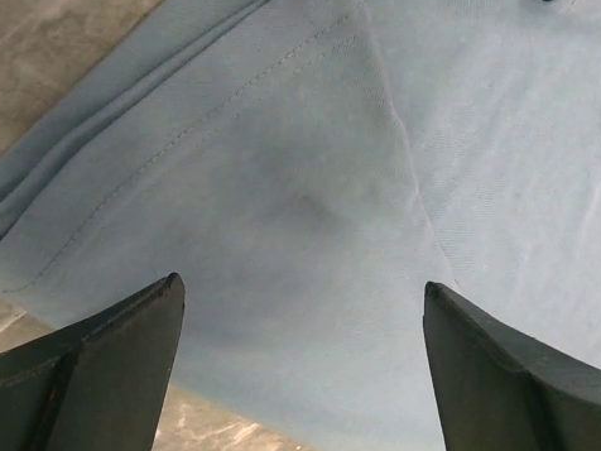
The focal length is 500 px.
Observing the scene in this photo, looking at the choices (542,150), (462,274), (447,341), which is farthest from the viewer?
(462,274)

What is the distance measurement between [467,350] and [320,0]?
0.386 feet

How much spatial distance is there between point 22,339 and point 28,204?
0.054 metres

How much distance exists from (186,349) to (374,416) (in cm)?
15.2

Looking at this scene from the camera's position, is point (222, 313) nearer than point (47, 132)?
No

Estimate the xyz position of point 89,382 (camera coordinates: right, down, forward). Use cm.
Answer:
(-3.9, 2.9, 9.3)

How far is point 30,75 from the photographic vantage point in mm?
135

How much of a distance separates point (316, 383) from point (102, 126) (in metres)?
0.172

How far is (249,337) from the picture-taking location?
221mm

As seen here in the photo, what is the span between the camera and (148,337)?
0.123 meters

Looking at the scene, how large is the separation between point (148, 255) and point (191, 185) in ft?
0.099

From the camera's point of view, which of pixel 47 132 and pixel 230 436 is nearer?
pixel 47 132

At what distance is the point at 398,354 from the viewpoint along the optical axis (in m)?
0.283

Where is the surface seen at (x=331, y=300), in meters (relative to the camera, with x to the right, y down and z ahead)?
(0.015, 0.035, 0.233)

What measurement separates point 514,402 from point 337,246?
0.143m

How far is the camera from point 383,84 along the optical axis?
18.7cm

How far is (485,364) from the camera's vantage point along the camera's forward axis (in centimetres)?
9.2

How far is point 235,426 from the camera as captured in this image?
249 mm

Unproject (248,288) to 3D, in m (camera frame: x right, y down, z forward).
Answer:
(-0.022, 0.026, 0.207)

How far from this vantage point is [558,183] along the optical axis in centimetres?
27.2

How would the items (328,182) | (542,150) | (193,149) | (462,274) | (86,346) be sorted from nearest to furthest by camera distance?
(86,346), (193,149), (328,182), (542,150), (462,274)

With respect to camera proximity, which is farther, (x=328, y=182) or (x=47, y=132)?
(x=328, y=182)

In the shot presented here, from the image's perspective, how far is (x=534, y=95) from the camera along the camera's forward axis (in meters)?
0.227
